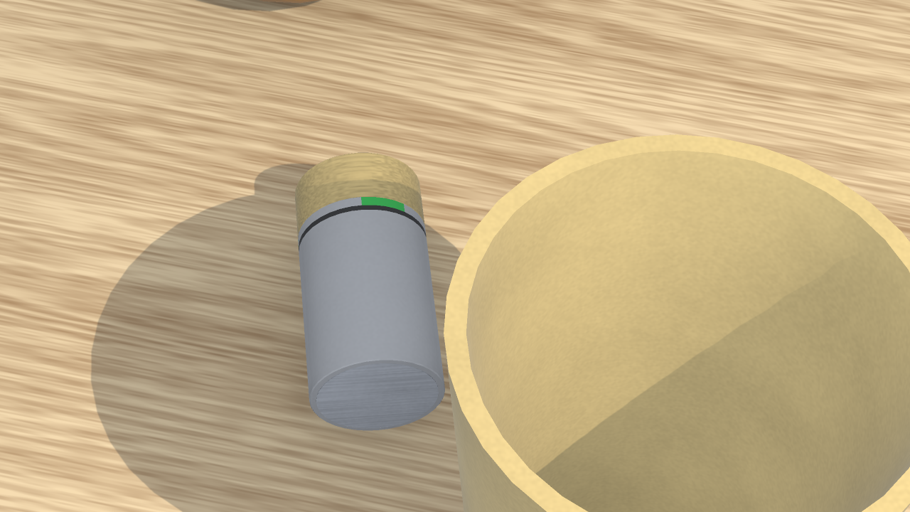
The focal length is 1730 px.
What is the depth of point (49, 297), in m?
0.356
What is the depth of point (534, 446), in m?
0.294
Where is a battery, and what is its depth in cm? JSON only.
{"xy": [367, 294], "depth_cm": 32.8}
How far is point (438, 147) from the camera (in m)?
0.384
